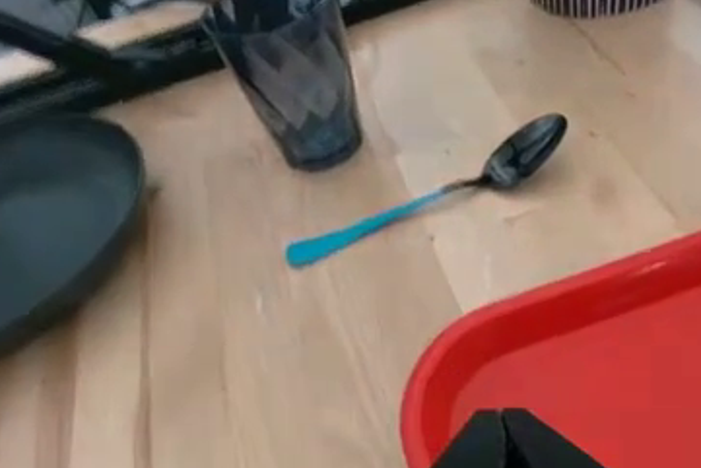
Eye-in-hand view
Q1. From the wrist camera view, is the spoon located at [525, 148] on the gripper's left side?
A1. no

Q2. Determine whether the cup located at [274, 49] is within 140 millimetres of the end-effector fingertips.
A2. no

Q3. Estimate the vertical offset, in the end effector's frame, from the end-effector axis to the spoon. Tell me briefly.
A3. Around 20 millimetres up, I think.

Q4. How much does the wrist need to advance for the fingertips to be even with the spoon? Tell me briefly.
A4. I'd say 322 millimetres.

